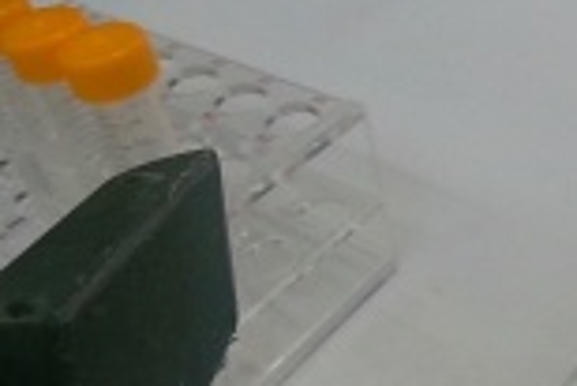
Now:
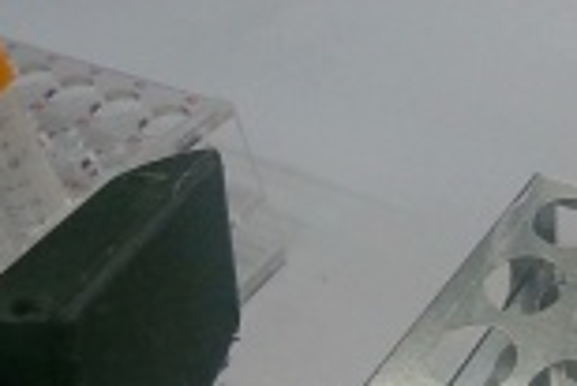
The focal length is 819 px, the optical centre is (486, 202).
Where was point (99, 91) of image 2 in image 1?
[223, 84]
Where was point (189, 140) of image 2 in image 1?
[318, 143]
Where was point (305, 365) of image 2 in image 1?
[419, 382]
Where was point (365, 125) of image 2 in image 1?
[475, 130]
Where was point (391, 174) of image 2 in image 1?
[504, 183]
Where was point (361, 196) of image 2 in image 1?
[473, 205]
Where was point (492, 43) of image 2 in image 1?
out of view
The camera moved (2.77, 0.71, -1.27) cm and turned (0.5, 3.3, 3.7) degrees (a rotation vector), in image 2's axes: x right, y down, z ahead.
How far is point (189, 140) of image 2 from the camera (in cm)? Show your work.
Same point in image 1: (318, 143)
Lens distortion: small
With the camera's turn undone = (318, 143) rotated by (-0.5, -3.3, -3.7) degrees = (265, 162)
Parallax in x = 265 - 189 = 76 px
Pixels from centre = 265 - 486 = -221 px
Depth = (focal length * move right - pixels from centre * move ahead) / parallax = (819 * 2.77 - (-221) * (-1.27)) / 76 = (2268.63 - 280.67) / 76 = 1987.96 / 76 = 26.2 cm
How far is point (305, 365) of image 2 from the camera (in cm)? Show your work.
Same point in image 1: (419, 382)
Lens distortion: small
With the camera's turn undone = (419, 382) rotated by (-0.5, -3.3, -3.7) degrees = (383, 396)
Parallax in x = 383 - 305 = 78 px
Pixels from centre = 383 - 486 = -103 px
Depth = (focal length * move right - pixels from centre * move ahead) / parallax = (819 * 2.77 - (-103) * (-1.27)) / 78 = (2268.63 - 130.81) / 78 = 2137.82 / 78 = 27.4 cm
